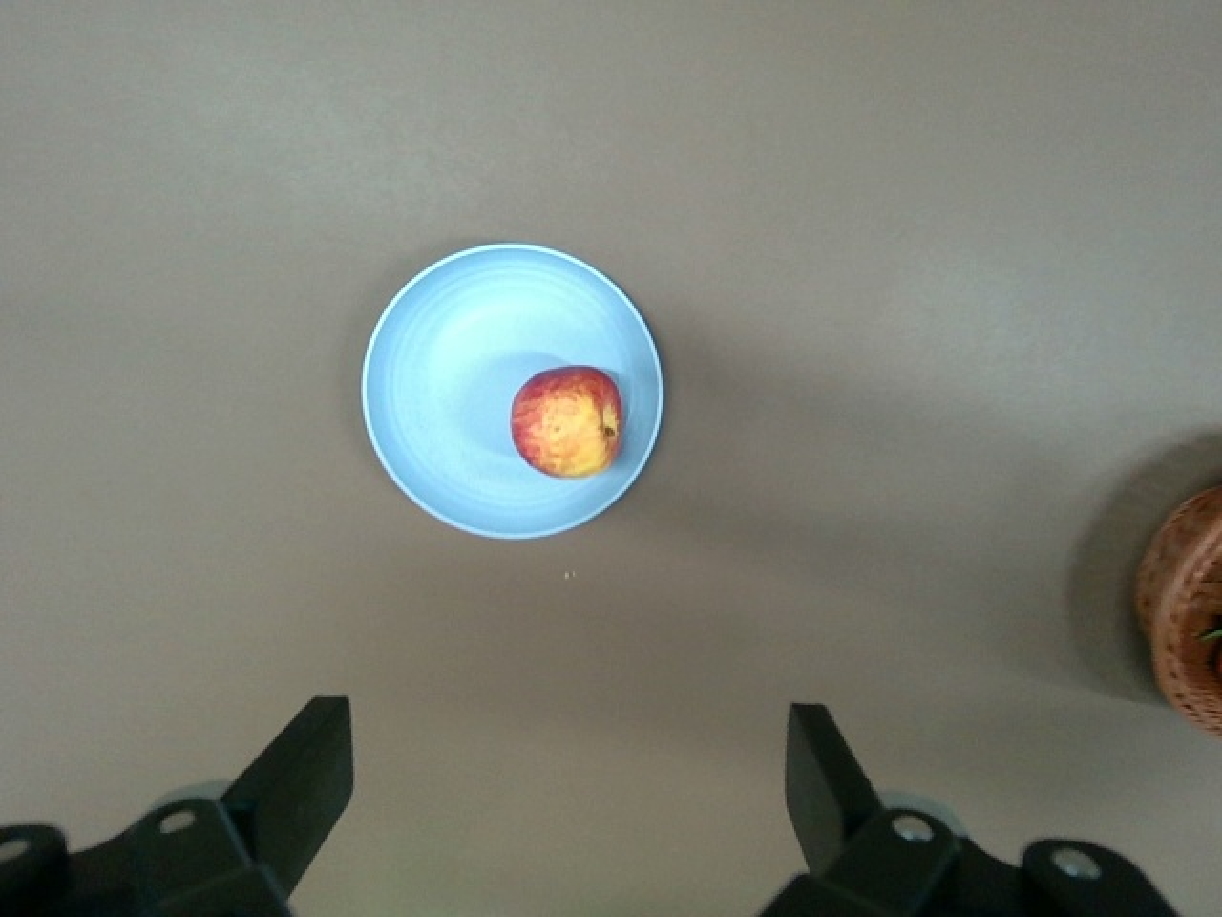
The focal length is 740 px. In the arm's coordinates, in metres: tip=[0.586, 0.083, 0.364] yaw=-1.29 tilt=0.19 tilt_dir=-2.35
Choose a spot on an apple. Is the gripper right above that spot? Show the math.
Apple: at (566, 419)
Where the gripper would land: (555, 446)
Offset right in the image ≈ 0.007 m
Offset up in the image ≈ 0.017 m
Image right, in the arm's axes = (cos(yaw), sin(yaw)) = (cos(-1.29), sin(-1.29)) = (0.277, -0.961)
Image up, in the arm's axes = (-sin(yaw), cos(yaw)) = (0.961, 0.277)
Move = offset right × image right + offset up × image up = 0.007 × (0.277, -0.961) + 0.017 × (0.961, 0.277) = (0.018, -0.002) m
Target = tip + move = (0.586, 0.083) + (0.018, -0.002) = (0.604, 0.081) m
Length of the move = √(0.018² + (-0.002)²) = 0.018 m
Lined up (within 0.02 m)? 0.018 < 0.02, so yes
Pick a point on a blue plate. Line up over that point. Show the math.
Blue plate: at (489, 316)
Where the gripper would land: (555, 446)
Offset right in the image ≈ -0.040 m
Offset up in the image ≈ 0.076 m
Image right, in the arm's axes = (cos(yaw), sin(yaw)) = (cos(-1.29), sin(-1.29)) = (0.277, -0.961)
Image up, in the arm's axes = (-sin(yaw), cos(yaw)) = (0.961, 0.277)
Move = offset right × image right + offset up × image up = -0.040 × (0.277, -0.961) + 0.076 × (0.961, 0.277) = (0.062, 0.059) m
Target = tip + move = (0.586, 0.083) + (0.062, 0.059) = (0.648, 0.142) m
Length of the move = √(0.062² + 0.059²) = 0.086 m
Lined up before moving (within 0.02 m)? 0.086 ≥ 0.02, so no
